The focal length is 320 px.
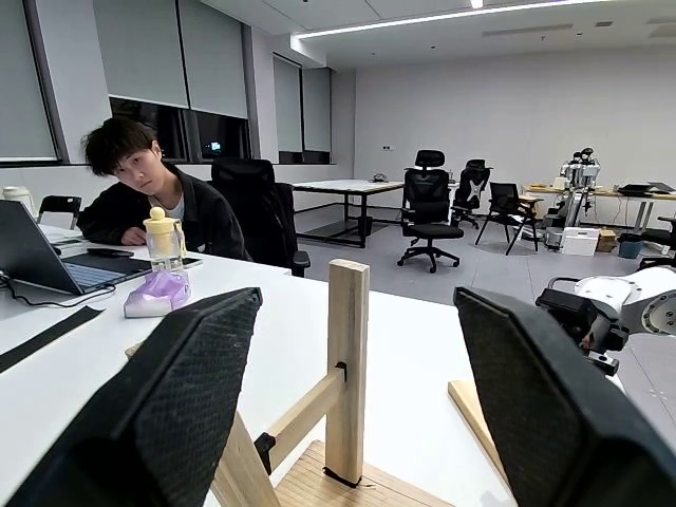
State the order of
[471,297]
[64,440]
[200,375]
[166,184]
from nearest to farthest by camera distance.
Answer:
[64,440] < [200,375] < [471,297] < [166,184]

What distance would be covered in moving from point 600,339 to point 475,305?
0.29 metres

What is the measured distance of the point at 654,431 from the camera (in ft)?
0.15

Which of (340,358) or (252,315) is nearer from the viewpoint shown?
(252,315)

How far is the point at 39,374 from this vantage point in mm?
482

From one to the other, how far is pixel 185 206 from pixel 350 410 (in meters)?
1.10

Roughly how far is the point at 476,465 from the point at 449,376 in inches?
5.97

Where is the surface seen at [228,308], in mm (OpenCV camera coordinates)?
(-29, 8, 78)

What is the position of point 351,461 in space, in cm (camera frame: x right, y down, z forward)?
(0.3, 17.7, 30.3)

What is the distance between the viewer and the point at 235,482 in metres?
0.18

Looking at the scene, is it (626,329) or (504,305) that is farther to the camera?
(626,329)

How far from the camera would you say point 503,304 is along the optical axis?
74 mm

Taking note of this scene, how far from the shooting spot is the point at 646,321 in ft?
1.05

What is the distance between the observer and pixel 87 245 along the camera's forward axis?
1.07 meters

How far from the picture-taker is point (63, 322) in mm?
619

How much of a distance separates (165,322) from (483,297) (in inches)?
2.91

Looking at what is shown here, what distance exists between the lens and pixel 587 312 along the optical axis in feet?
0.87

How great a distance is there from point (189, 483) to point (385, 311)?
65.9cm

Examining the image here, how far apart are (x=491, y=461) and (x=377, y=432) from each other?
0.14 meters

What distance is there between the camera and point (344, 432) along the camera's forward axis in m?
0.30

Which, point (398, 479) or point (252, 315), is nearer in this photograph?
point (252, 315)

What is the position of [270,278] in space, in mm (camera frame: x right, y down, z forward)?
(-211, 11, 873)

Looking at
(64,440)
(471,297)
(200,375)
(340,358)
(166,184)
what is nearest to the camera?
(64,440)
